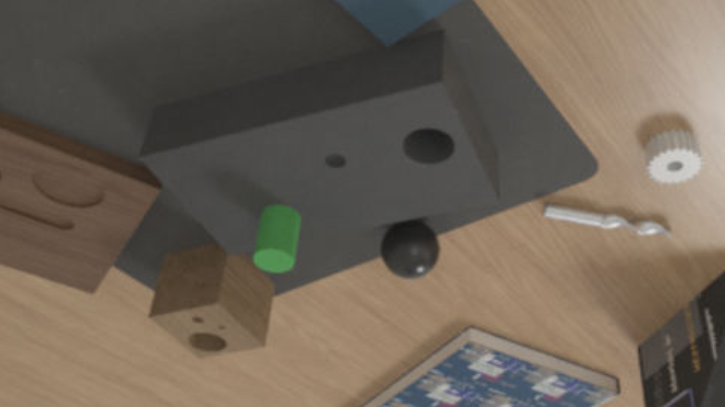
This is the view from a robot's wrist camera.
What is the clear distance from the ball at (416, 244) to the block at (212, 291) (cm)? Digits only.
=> 10.7
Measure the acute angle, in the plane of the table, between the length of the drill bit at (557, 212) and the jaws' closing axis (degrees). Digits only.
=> 12
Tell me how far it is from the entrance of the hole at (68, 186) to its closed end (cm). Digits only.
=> 0.3
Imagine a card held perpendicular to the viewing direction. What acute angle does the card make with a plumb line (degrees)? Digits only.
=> 38
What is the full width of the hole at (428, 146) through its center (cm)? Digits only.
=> 2.9
